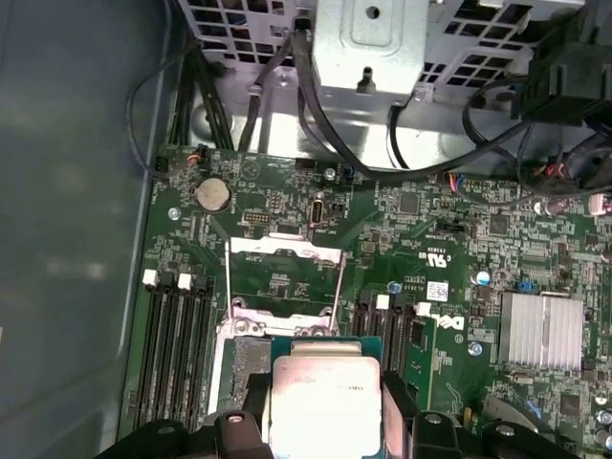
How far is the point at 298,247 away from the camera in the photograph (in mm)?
237

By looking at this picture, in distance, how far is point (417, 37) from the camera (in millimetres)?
164

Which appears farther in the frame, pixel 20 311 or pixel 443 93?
pixel 443 93

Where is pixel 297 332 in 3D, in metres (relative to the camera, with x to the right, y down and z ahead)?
(-0.004, 0.059, 0.227)

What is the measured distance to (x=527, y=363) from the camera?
22.1cm

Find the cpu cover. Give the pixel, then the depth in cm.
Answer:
(265, 246), 23.6 cm

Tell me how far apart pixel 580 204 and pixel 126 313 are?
292 millimetres

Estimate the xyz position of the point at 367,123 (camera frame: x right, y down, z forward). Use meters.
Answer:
(0.043, -0.075, 0.259)

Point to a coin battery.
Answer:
(211,194)

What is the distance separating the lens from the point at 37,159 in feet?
0.46

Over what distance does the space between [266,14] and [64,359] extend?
198 millimetres

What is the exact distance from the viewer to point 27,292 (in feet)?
0.47

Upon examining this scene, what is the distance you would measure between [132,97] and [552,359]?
0.28 m

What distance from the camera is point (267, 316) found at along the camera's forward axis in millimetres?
227

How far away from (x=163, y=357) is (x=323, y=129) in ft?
0.53

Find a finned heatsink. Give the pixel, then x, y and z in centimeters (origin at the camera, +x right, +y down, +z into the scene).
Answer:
[544,331], at (14.4, 5.9, 22.5)

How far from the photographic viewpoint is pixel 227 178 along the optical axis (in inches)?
9.50

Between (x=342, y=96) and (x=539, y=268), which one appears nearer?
(x=342, y=96)

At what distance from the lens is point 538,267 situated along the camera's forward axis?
0.24m

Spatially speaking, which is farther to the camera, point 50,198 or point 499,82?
point 499,82
